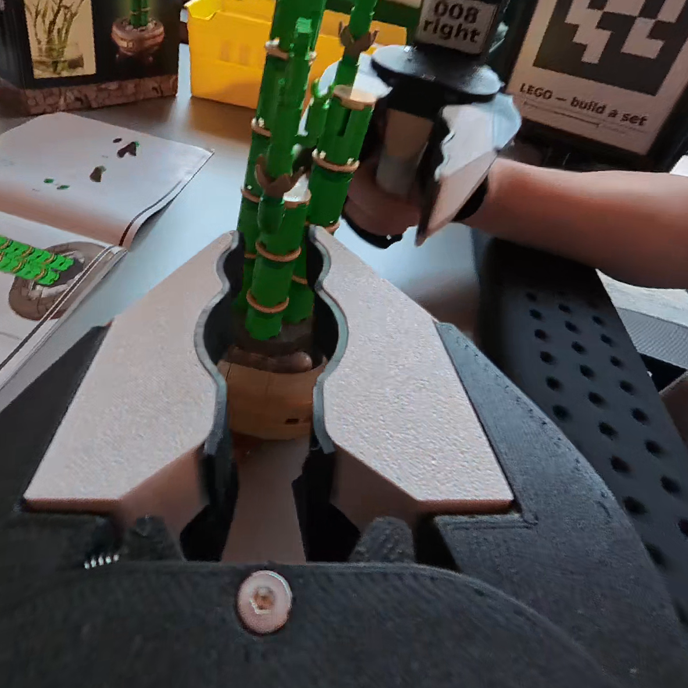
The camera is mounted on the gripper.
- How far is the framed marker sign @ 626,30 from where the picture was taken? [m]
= 0.562
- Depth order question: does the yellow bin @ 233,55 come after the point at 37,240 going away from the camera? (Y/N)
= Y.
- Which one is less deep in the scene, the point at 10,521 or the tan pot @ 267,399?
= point at 10,521
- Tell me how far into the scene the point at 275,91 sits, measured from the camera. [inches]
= 5.5
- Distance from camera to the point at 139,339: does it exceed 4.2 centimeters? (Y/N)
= Y.
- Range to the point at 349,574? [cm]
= 5.7
